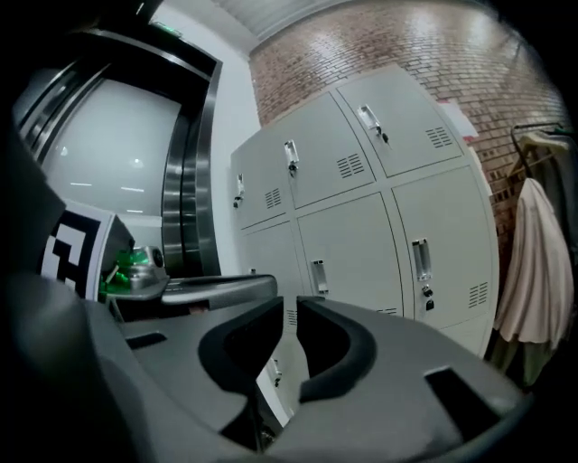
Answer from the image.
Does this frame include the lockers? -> yes
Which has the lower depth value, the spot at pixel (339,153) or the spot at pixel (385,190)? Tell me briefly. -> It looks like the spot at pixel (385,190) is nearer.
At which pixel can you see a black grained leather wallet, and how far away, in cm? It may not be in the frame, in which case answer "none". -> none
